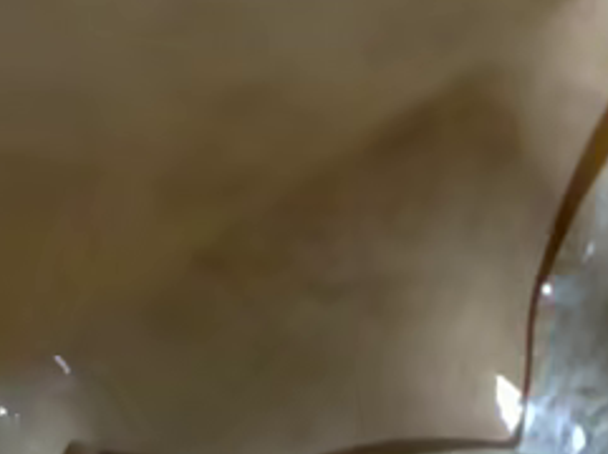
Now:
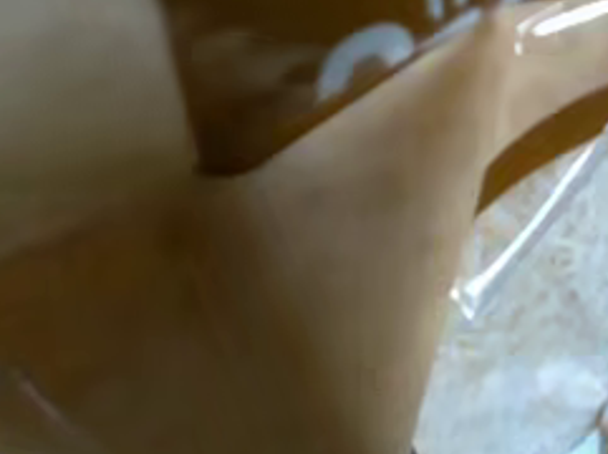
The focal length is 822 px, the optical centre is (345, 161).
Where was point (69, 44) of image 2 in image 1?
out of view
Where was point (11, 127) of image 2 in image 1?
out of view
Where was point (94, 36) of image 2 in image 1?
out of view
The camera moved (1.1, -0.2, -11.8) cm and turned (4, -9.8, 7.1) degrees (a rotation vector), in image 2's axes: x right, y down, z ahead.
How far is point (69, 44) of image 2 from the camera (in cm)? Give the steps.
In image 1: out of view, so can't triangulate
Estimated depth ≈ 19.0 cm
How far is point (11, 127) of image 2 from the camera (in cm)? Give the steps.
In image 1: out of view, so can't triangulate
Estimated depth ≈ 19.4 cm
